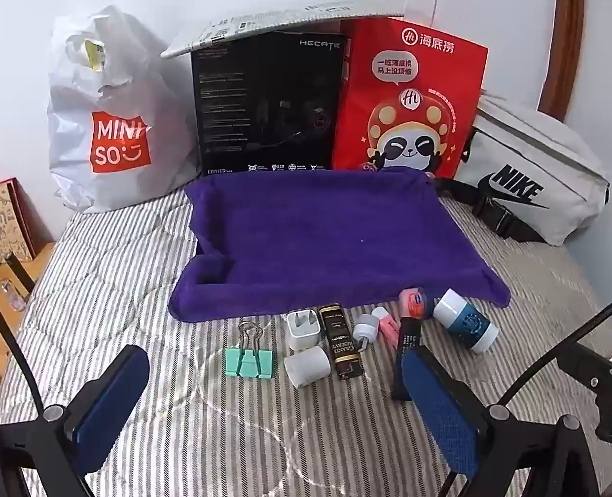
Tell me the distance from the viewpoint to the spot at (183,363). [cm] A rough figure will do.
The distance between the lens and the spot at (183,363) is 25 centimeters.
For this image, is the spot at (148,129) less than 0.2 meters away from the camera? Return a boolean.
false
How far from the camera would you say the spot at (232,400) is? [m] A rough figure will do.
In this image, the depth of the spot at (232,400) is roughly 0.23 meters.
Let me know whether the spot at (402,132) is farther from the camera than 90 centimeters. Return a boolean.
false
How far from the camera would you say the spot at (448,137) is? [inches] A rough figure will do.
From the viewpoint of this photo, the spot at (448,137) is 17 inches away.
